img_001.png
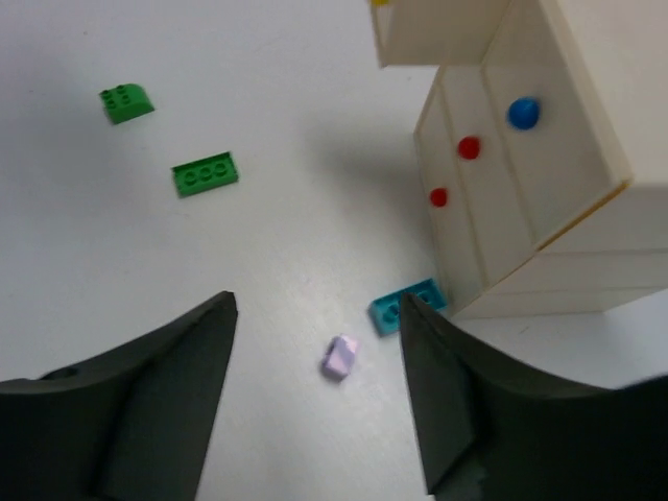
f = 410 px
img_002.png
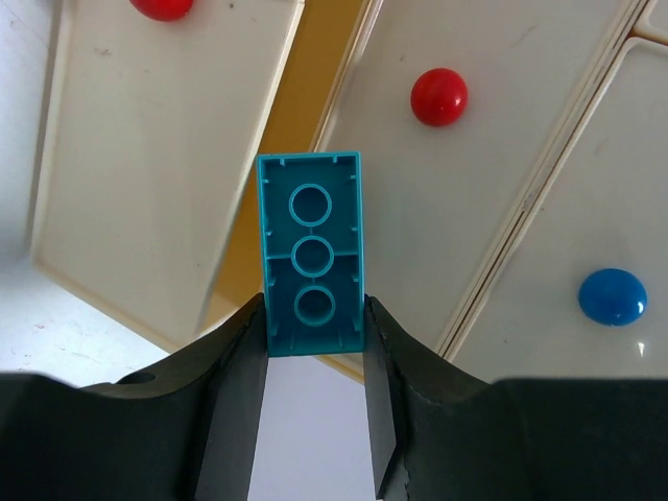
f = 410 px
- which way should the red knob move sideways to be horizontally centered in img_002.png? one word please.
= left
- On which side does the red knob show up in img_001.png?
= right
